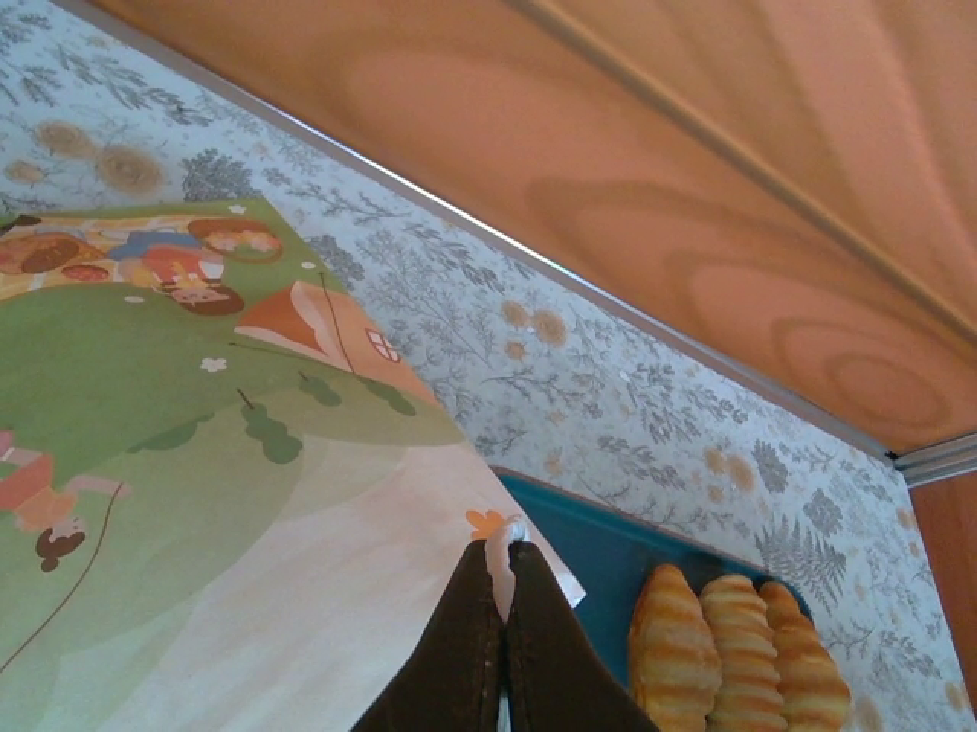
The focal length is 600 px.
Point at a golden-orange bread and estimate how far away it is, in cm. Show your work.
Location: (673, 659)
Edges: (629, 648), (715, 648)
Size in pixels = 715 - 629 = 86 px
Real size ≈ 6.1 cm
Depth = focal length · real size / size in pixels = 600 · 6.1 / 86 = 42.6 cm
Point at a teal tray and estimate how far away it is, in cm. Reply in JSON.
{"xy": [612, 549], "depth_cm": 48.0}
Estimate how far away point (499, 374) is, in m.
0.505
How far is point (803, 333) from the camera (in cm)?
69.4
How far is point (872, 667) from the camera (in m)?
0.594
